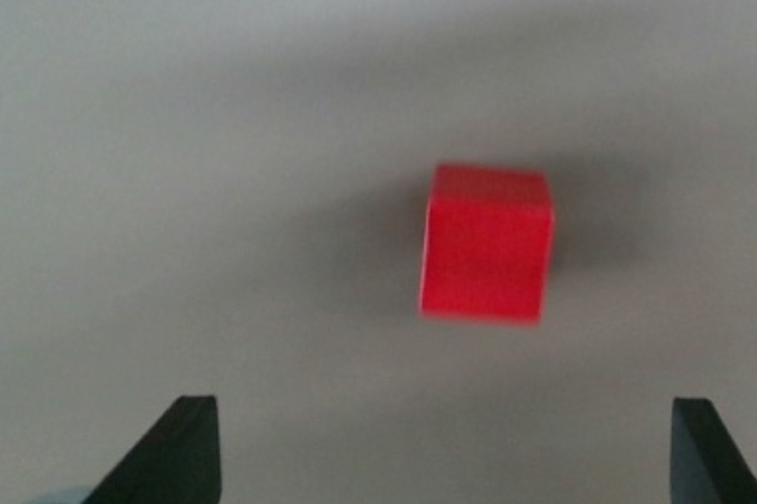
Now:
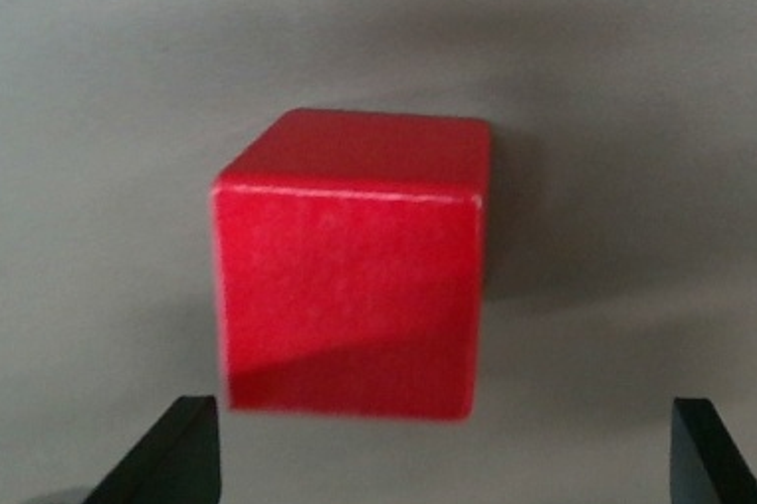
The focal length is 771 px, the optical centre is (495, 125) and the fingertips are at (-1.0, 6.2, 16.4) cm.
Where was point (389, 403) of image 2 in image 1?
[500, 313]
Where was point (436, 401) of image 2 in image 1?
[523, 313]
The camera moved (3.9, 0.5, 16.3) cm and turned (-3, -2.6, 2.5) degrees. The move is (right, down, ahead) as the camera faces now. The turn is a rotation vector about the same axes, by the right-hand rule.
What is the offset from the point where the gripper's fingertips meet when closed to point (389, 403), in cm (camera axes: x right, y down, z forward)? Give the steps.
Match in image 1: (500, 313)
Lens distortion: small
Without the rotation = (500, 313) rotated by (3, 2.6, -2.5) degrees = (542, 270)
Shift in x = 542 − 389 = 153 px
Pixels from centre = 542 − 495 = 47 px
Depth = (focal length × move right − pixels from centre × move ahead) / shift = (771 × 3.9 − 47 × 16.3) / 153 = (3006.9 − 766.1) / 153 = 2240.8 / 153 = 14.6 cm
Right of the camera = (x − centre x) × depth / focal length = (389 − 495) × 14.6 / 771 = -2.0 cm
Down from the camera = (y − centre y) × depth / focal length = (403 − 125) × 14.6 / 771 = 5.3 cm
From the fingertips = (right, down, depth) − fingertips = (-2.0, 5.3, 14.6) − (-1.0, 6.2, 16.4) = (-1.0, -0.9, -1.8) cm
Between the fingers? maybe
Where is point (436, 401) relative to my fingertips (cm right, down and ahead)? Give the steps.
Match in image 1: (523, 313)
Lens distortion: small
Without the rotation = (523, 313) rotated by (3, 2.6, -2.5) degrees = (565, 269)
Shift in y = 269 − 401 = -132 px
Pixels from centre = 269 − 125 = 144 px
Depth = (focal length × move down − pixels from centre × move ahead) / shift = (771 × 0.5 − 144 × 16.3) / (-132) = (385.5 − 2347.2) / (-132) = -1961.7 / (-132) = 14.9 cm
Right of the camera = (x − centre x) × depth / focal length = (436 − 495) × 14.9 / 771 = -1.1 cm
Down from the camera = (y − centre y) × depth / focal length = (401 − 125) × 14.9 / 771 = 5.3 cm
From the fingertips = (right, down, depth) − fingertips = (-1.1, 5.3, 14.9) − (-1.0, 6.2, 16.4) = (-0.1, -0.9, -1.5) cm
Between the fingers? maybe
